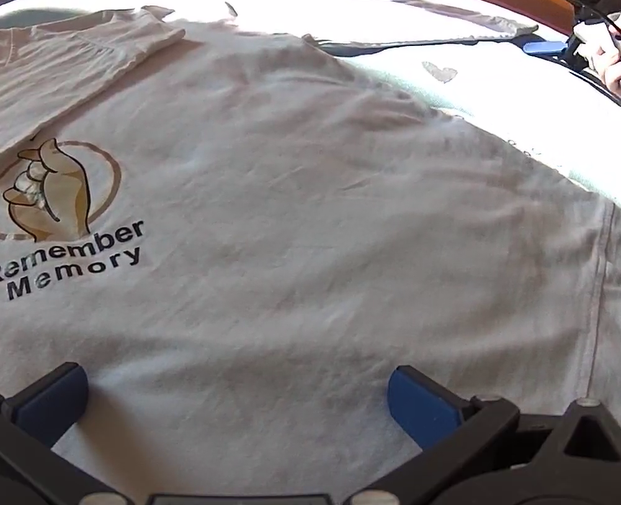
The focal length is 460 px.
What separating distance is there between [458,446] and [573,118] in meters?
0.40

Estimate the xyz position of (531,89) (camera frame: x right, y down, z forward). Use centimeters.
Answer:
(21.8, -15.4, 39.1)

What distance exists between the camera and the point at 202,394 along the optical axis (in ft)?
0.46

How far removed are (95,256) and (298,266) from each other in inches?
3.31

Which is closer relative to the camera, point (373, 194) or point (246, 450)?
point (246, 450)

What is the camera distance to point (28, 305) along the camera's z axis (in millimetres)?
150

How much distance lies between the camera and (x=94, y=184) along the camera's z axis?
20.4 centimetres

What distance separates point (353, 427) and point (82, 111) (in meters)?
0.23

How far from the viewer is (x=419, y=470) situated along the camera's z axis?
0.234 ft

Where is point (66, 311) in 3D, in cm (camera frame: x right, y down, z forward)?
(-8.9, 2.2, 15.2)

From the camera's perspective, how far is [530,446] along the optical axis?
0.290 ft

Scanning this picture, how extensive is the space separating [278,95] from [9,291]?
203 mm

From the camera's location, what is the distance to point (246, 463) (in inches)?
5.08

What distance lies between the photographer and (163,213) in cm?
19.7

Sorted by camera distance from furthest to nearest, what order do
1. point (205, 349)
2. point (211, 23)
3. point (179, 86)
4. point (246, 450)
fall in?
1. point (211, 23)
2. point (179, 86)
3. point (205, 349)
4. point (246, 450)

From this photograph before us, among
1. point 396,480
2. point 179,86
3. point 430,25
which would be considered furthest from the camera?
point 430,25

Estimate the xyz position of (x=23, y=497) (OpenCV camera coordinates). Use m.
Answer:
(-0.041, 0.037, 0.052)

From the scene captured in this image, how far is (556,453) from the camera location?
0.07m

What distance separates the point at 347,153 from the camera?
0.835 ft

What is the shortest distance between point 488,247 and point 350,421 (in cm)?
12.1

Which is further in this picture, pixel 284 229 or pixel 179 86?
pixel 179 86

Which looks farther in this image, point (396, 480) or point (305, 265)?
point (305, 265)

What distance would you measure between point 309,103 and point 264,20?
6.77 inches
